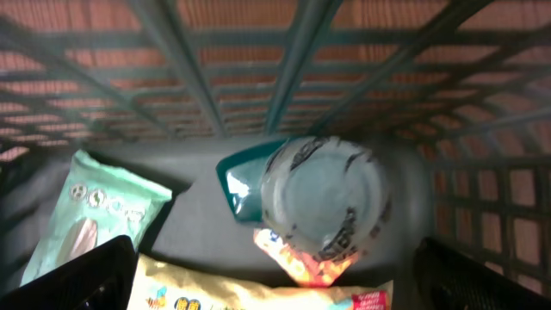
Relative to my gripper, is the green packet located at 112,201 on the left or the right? left
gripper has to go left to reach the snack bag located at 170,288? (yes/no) yes
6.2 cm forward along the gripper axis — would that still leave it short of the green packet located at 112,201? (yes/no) yes
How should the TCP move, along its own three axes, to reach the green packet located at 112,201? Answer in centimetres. left by 12.5 cm; down by 5.2 cm; forward by 10.2 cm
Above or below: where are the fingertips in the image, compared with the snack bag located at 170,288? above
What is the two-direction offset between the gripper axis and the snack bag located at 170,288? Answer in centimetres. left by 7.7 cm; down by 10.4 cm
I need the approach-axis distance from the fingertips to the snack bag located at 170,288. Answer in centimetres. 6.9 cm
